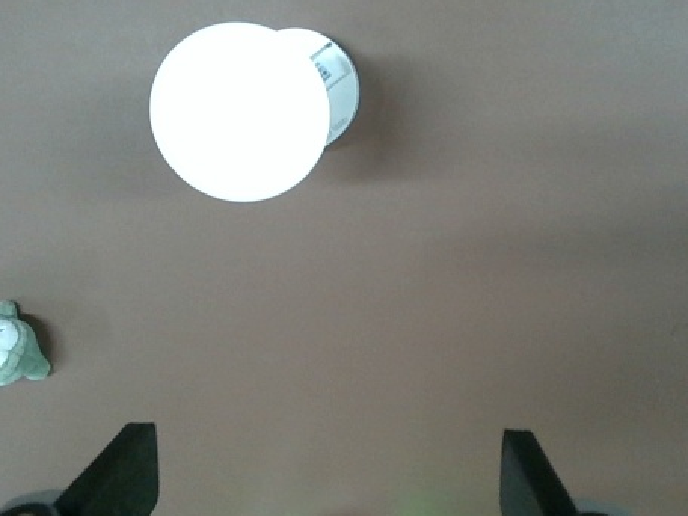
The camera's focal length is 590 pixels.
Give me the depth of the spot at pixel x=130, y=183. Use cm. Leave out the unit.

63.9

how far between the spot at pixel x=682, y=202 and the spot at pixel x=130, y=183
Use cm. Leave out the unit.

58.7

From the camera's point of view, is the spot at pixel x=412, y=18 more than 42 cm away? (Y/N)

Y.

